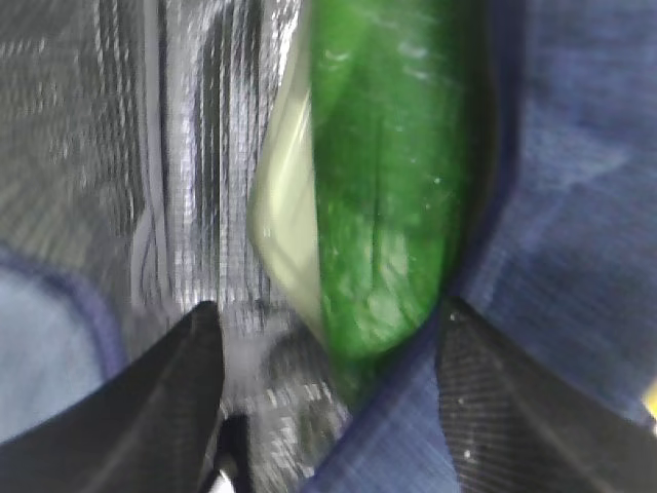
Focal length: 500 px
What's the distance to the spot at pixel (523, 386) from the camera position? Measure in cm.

8.1

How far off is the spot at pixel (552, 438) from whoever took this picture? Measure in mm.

67

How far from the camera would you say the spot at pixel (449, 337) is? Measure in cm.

10.5

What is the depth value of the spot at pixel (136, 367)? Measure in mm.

86

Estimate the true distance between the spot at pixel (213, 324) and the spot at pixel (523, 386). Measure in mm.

61

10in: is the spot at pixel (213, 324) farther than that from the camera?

no

